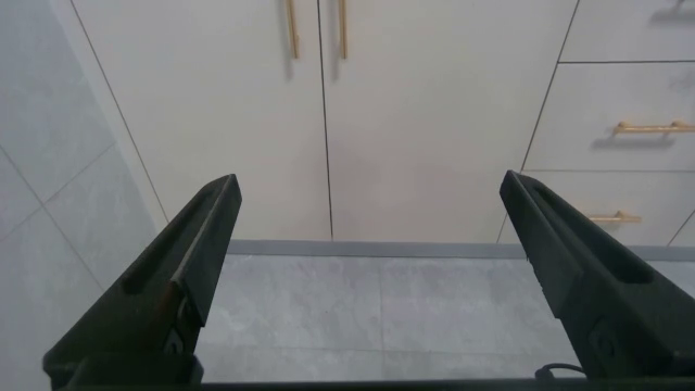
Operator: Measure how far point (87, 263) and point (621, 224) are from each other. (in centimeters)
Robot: 118.1 centimetres
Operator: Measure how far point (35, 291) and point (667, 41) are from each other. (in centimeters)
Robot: 111.4 centimetres
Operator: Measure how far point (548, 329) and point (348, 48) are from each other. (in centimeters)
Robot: 77.6 centimetres
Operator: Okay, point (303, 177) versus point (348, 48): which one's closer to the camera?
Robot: Point (348, 48)
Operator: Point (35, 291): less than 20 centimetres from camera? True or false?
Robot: False
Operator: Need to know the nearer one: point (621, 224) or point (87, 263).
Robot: Point (87, 263)
